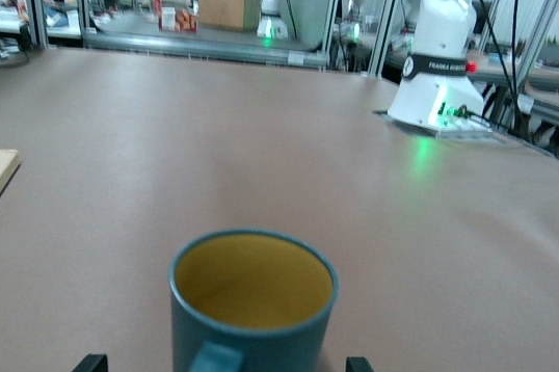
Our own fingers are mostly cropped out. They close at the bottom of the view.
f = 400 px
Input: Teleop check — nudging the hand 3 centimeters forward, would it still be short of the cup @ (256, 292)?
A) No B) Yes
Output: B
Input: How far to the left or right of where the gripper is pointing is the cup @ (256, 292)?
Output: right: 12 millimeters
